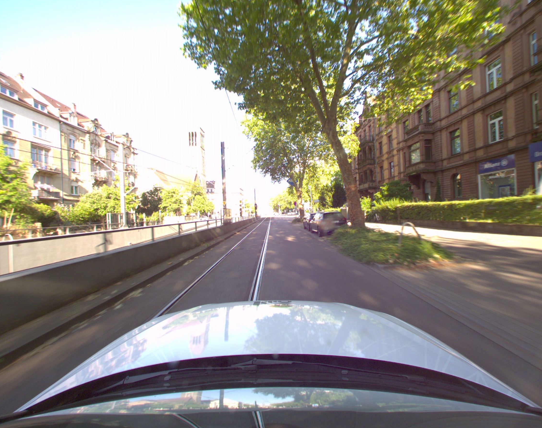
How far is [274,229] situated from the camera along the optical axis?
2097 cm

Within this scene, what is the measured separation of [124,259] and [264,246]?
6.22 m

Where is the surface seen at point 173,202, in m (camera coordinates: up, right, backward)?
(2.44, -20.43, -48.65)

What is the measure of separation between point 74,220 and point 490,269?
38.1 meters

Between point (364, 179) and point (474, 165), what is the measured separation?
19.0m

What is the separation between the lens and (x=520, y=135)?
15.0 metres

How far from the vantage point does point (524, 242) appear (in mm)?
7752

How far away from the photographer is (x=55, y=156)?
108 feet

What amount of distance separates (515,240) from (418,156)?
18299mm

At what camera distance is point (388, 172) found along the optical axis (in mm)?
31959

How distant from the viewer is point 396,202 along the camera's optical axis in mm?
19113

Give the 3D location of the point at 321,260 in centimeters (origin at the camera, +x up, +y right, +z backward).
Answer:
(-140, 154, -719)

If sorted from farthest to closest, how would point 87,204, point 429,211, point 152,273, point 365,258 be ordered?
point 87,204, point 429,211, point 365,258, point 152,273

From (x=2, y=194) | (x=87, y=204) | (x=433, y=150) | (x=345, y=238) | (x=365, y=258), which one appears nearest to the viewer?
(x=365, y=258)

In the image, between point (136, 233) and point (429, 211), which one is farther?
point (136, 233)

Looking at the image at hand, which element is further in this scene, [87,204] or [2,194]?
[87,204]

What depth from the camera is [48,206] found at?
27679mm

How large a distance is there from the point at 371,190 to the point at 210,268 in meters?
33.9

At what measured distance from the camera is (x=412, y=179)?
25.0 metres

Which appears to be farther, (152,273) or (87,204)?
(87,204)

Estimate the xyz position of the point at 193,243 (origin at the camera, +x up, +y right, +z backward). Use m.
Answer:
(-1.24, -3.34, -10.08)

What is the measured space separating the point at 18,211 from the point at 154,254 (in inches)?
1051

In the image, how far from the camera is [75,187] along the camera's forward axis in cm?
3666
